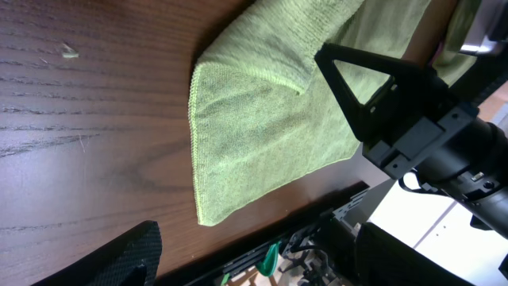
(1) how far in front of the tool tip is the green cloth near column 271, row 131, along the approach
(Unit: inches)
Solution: 6.6 inches
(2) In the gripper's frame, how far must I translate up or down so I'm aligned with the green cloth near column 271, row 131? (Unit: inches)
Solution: 1.2 inches down
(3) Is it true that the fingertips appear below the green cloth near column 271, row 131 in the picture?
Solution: yes
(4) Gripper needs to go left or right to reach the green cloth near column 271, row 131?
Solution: right
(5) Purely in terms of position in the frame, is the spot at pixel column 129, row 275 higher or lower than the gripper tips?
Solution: lower
